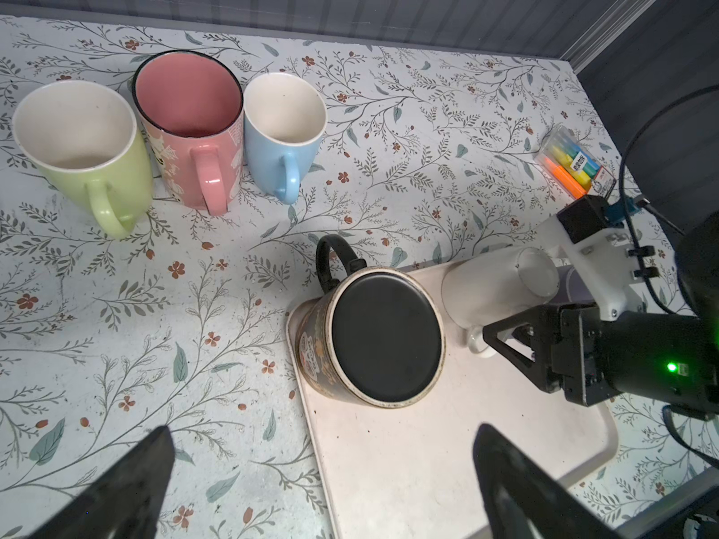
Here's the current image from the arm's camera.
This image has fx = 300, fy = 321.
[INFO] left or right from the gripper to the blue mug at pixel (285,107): left
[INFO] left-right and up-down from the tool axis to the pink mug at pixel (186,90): left by 127 mm; up by 102 mm
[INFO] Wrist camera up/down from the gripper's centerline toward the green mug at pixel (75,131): up
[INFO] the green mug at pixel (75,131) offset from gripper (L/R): left by 221 mm
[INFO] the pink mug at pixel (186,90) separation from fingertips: 317 mm
